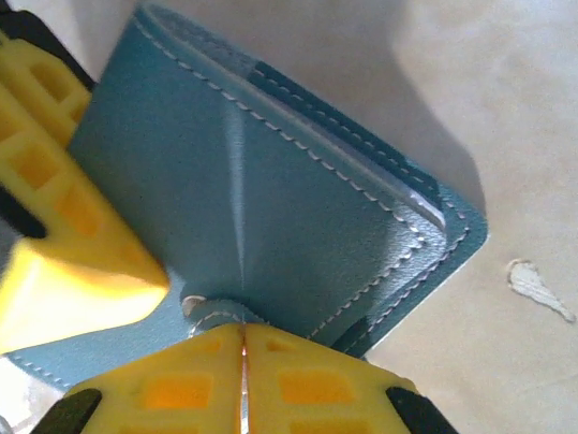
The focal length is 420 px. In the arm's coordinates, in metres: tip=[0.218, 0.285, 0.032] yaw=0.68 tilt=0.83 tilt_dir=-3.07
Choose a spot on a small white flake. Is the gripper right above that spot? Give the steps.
Small white flake: pixel (534, 286)
Spot straight below the gripper: (302, 319)
Gap right in the image ≈ 0.051 m
Gap up in the image ≈ 0.017 m
Image right, in the arm's axes = (cos(yaw), sin(yaw)) = (cos(0.68), sin(0.68)) = (0.778, 0.629)
Image up, in the arm's axes = (-sin(yaw), cos(yaw)) = (-0.629, 0.778)
Move = gap right · image right + gap up · image up = 0.051 · (0.778, 0.629) + 0.017 · (-0.629, 0.778) = (0.029, 0.045) m
Target = tip + move = (0.218, 0.285) + (0.029, 0.045) = (0.247, 0.330) m
Distance to move = √(0.029² + 0.045²) = 0.054 m
Lined up (within 0.02 m)? 0.054 ≥ 0.02, so no
